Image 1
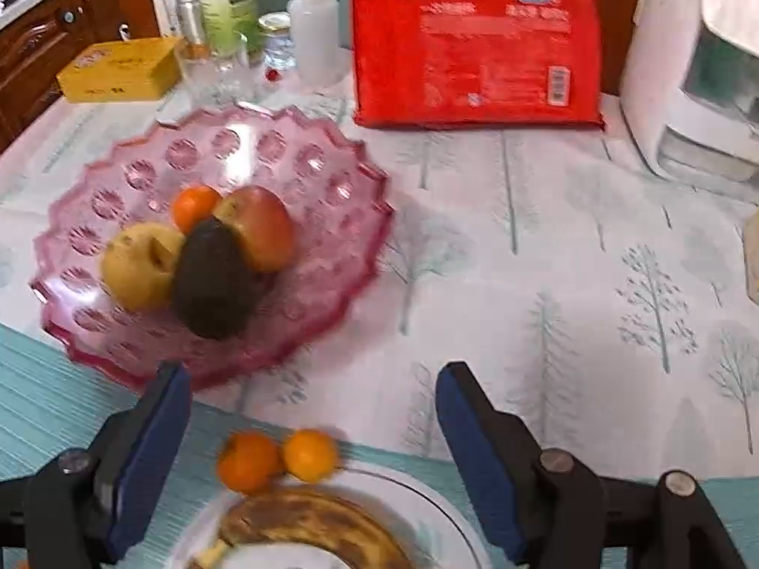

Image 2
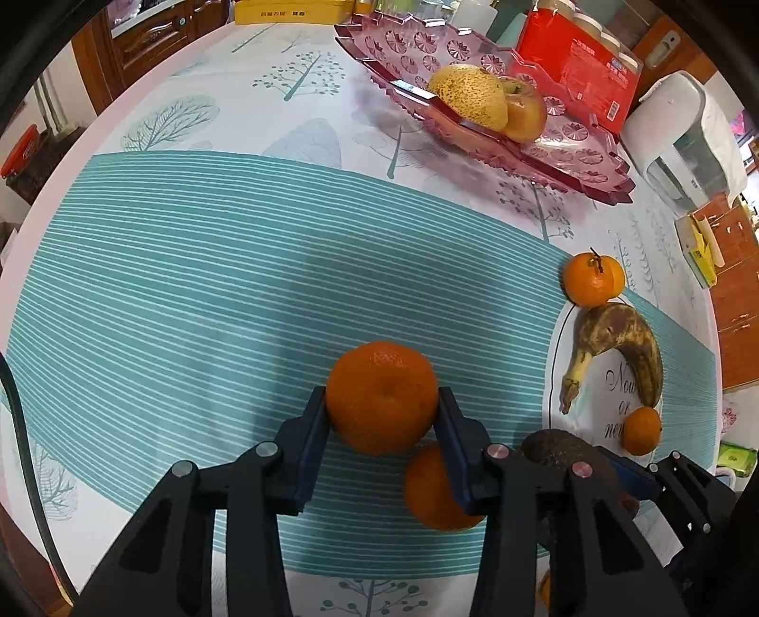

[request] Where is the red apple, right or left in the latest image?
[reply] right
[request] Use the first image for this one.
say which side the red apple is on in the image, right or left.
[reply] left
